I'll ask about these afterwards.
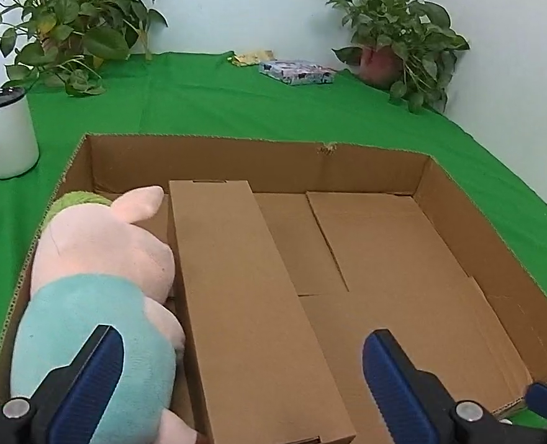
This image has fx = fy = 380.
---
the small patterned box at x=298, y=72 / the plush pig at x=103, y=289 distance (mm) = 924
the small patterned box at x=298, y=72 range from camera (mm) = 987
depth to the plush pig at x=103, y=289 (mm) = 193
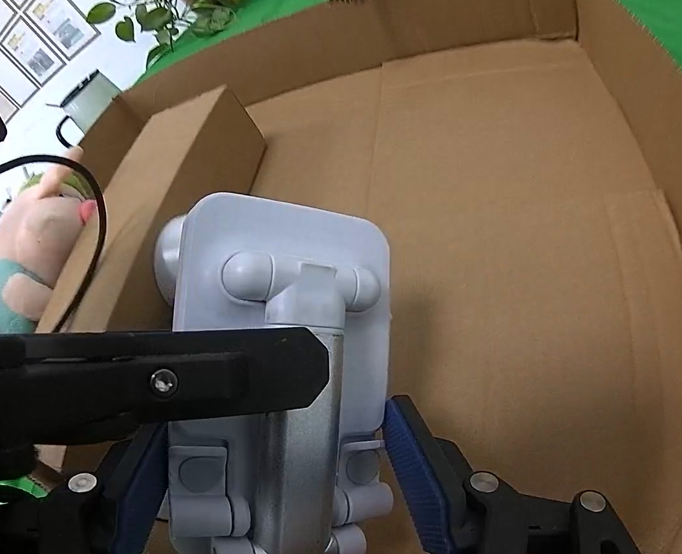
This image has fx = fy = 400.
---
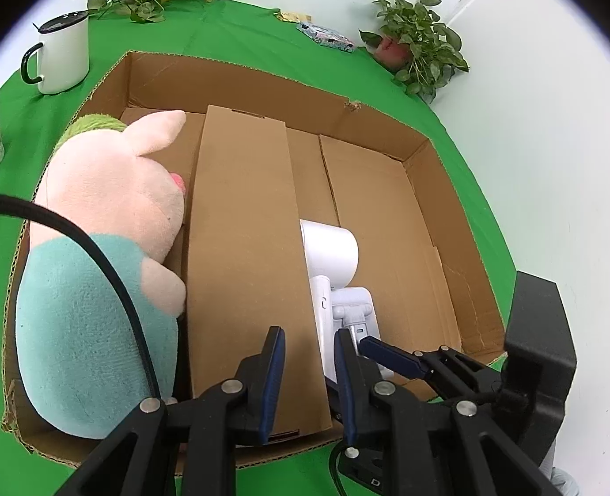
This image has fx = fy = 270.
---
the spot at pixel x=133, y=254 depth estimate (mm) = 109
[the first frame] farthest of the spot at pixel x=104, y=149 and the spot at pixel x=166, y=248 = spot at pixel x=104, y=149
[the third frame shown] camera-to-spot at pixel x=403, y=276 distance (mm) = 317
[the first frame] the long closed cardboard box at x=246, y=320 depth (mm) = 241
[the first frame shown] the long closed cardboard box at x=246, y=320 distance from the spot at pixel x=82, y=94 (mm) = 710
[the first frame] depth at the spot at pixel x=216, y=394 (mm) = 194
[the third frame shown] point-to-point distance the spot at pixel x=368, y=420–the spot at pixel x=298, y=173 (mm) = 283
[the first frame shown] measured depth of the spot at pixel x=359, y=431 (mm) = 253
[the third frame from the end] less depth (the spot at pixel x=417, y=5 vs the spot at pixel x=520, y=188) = spot at pixel x=520, y=188
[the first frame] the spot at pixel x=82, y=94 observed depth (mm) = 724
